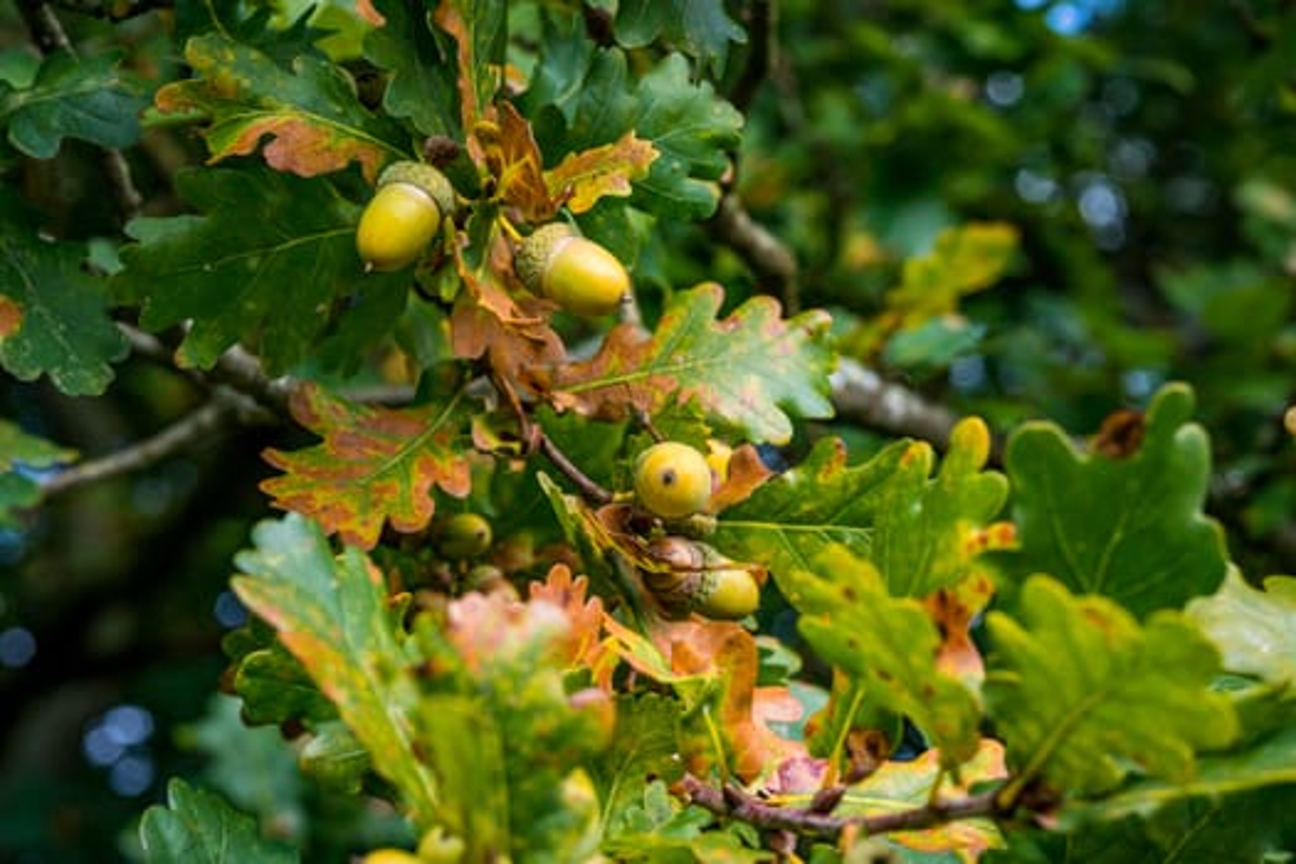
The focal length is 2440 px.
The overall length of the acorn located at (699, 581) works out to 2.8 cm.
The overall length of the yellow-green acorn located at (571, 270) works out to 2.5 cm.
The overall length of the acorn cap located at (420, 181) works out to 1.6 cm.
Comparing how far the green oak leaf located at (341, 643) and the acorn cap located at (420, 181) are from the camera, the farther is the acorn cap.
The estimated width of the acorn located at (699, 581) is 1.6 cm.
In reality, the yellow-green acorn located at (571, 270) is 1.6 cm wide.
